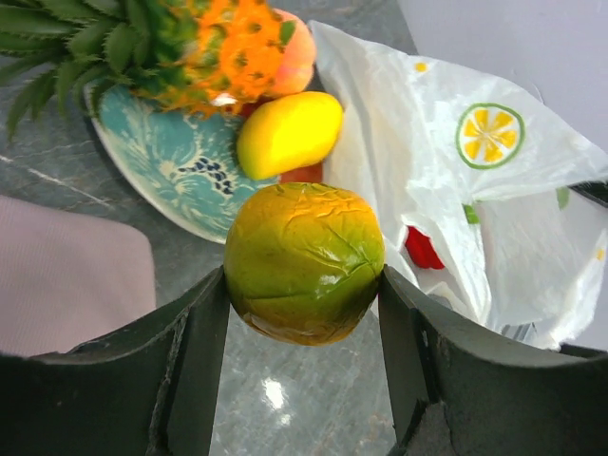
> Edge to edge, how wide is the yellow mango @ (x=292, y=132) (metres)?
Approx. 0.058 m.
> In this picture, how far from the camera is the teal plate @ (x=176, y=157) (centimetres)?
Approx. 27.6 cm.
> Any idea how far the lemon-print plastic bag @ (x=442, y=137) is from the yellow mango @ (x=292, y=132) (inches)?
Approx. 5.5 in.
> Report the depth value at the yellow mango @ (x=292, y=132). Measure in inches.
Approx. 11.9 in.
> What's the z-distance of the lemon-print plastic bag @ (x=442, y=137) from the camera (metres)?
Approx. 0.339 m.
